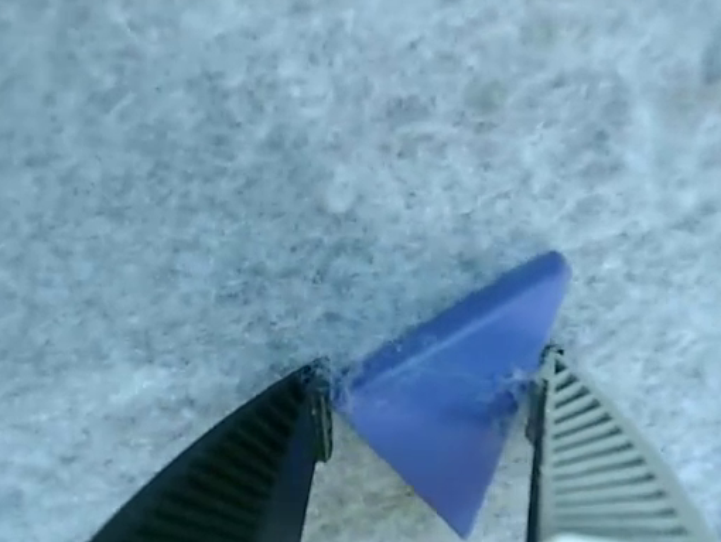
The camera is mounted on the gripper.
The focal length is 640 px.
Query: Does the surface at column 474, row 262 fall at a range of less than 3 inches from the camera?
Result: no
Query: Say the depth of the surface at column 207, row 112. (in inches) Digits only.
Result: 3.6
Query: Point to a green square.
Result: no green square visible
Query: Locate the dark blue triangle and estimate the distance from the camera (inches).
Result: column 454, row 381, 4.3 inches
